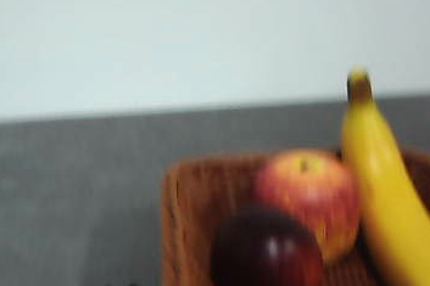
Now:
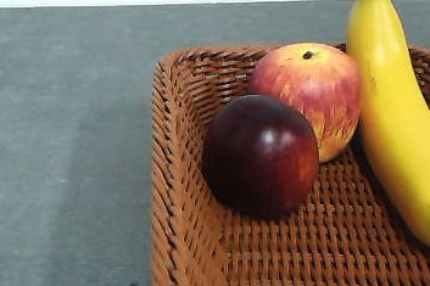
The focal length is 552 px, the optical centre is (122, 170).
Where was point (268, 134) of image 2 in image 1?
[272, 244]
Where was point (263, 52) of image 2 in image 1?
[263, 160]
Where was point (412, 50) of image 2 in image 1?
[405, 156]
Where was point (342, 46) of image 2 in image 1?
[339, 152]
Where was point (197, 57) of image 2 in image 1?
[201, 167]
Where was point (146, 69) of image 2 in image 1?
[155, 175]
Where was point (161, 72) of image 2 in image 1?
[167, 183]
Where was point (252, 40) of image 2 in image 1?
[254, 143]
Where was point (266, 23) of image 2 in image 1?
[266, 126]
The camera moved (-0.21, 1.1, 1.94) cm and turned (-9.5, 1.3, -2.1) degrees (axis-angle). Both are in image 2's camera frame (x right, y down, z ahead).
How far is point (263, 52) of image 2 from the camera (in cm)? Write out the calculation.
In image 1: (263, 160)
Lens distortion: small
Without the rotation = (263, 160) rotated by (9.5, -1.3, 2.1) degrees = (254, 73)
Shift in y = 73 - 52 = 21 px
Pixels from centre = 73 - 170 = -97 px
Depth = (focal length × move down - pixels from centre × move ahead) / shift = (552 × 1.1 - (-97) × 1.94) / 21 = (607.2 - (-188.18)) / 21 = 795.38 / 21 = 37.9 cm
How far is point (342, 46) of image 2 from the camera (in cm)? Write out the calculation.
In image 1: (339, 152)
Lens distortion: small
Without the rotation = (339, 152) rotated by (9.5, -1.3, 2.1) degrees = (331, 68)
Shift in y = 68 - 46 = 22 px
Pixels from centre = 68 - 170 = -102 px
Depth = (focal length × move down - pixels from centre × move ahead) / shift = (552 × 1.1 - (-102) × 1.94) / 22 = (607.2 - (-197.88)) / 22 = 805.08 / 22 = 36.6 cm
